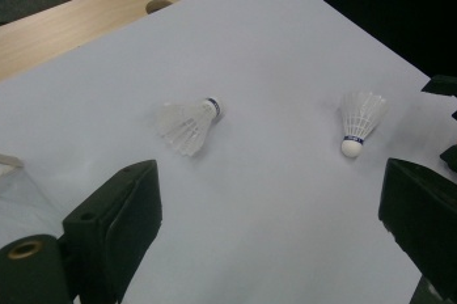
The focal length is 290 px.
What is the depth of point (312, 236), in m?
0.321
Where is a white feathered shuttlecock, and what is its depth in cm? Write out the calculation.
Position in the image: (185, 121)
Edges: (165, 105), (207, 132)
Apparent span = √((207 − 165)² + (132 − 105)²) = 50 px
True span ≈ 5.5 cm
Depth = focal length × true span / apparent span = 290 × 5.5 / 50 = 31.9 cm
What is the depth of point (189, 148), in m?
0.331
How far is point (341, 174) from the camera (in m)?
0.365
